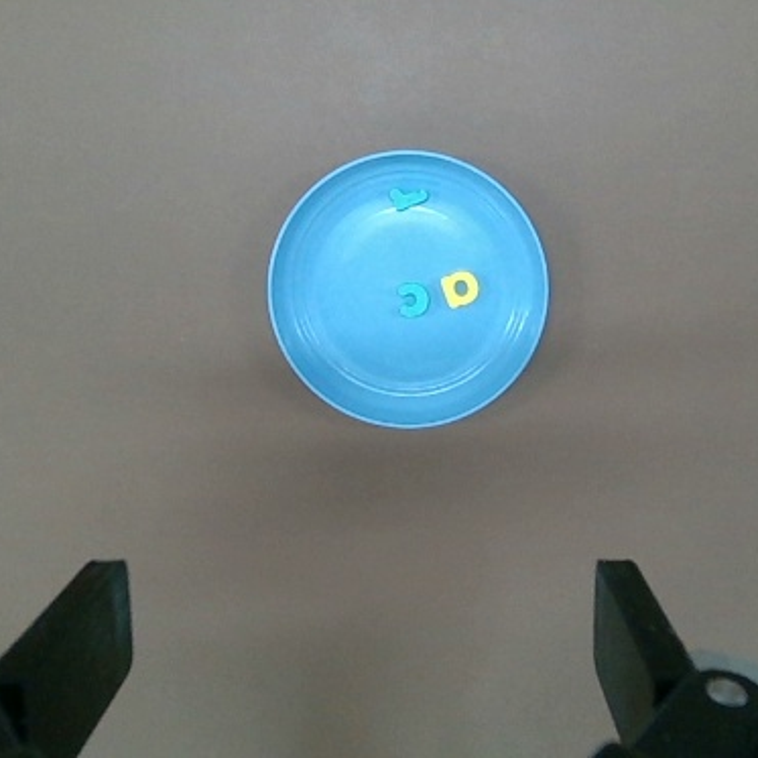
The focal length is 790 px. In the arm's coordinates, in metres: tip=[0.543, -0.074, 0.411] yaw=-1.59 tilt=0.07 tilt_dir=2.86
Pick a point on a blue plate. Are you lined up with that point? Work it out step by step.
Blue plate: pixel (405, 271)
Spot straight below the gripper: (411, 275)
Gap right in the image: about -0.005 m
Gap up in the image: about 0.003 m
Image right, in the arm's axes = (cos(yaw), sin(yaw)) = (cos(-1.59), sin(-1.59)) = (-0.019, -1.000)
Image up, in the arm's axes = (-sin(yaw), cos(yaw)) = (1.000, -0.019)
Move = gap right * image right + gap up * image up = -0.005 * (-0.019, -1.000) + 0.003 * (1.000, -0.019) = (0.003, 0.005) m
New position = tip + move = (0.543, -0.074) + (0.003, 0.005) = (0.546, -0.069) m
Length of the move = sqrt(0.003^2 + 0.005^2) = 0.006 m
Lined up (within 0.02 m)? 0.006 < 0.02, so yes
